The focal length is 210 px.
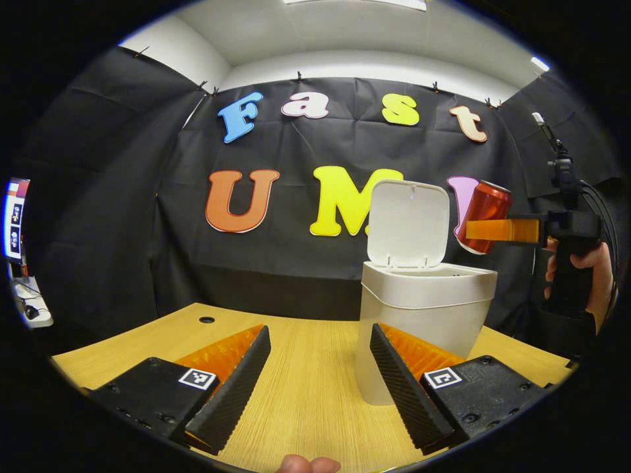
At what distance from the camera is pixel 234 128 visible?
2.668ft

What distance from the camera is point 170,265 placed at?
703mm

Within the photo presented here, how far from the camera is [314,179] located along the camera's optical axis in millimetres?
768

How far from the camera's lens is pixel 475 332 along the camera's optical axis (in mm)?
206

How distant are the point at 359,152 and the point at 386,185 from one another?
0.472m

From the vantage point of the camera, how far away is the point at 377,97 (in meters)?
0.790

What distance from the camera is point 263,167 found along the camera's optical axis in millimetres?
789

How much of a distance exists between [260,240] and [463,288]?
2.118 feet

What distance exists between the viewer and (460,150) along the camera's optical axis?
72.3cm

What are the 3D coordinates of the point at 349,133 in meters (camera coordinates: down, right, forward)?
(-0.501, 0.139, 0.786)

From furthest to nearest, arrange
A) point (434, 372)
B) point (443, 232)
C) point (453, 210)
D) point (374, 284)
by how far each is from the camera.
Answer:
point (453, 210), point (443, 232), point (374, 284), point (434, 372)

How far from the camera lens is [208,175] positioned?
0.769 metres

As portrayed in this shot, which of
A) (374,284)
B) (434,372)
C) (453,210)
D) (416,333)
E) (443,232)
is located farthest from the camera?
(453,210)

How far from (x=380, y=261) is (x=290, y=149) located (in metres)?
0.642

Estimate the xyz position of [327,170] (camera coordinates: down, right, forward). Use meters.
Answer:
(-0.285, 0.044, 0.761)

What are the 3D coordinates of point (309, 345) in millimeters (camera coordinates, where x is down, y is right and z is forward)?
(318, -19, 475)

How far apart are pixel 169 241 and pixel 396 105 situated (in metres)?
1.239

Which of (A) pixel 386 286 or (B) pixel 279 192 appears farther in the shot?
(B) pixel 279 192

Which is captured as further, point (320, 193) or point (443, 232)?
point (320, 193)

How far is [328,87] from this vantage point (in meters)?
0.814

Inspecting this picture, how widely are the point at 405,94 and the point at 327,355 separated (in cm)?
129.6

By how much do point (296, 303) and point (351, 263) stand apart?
24.4 centimetres

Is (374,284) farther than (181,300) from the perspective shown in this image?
No
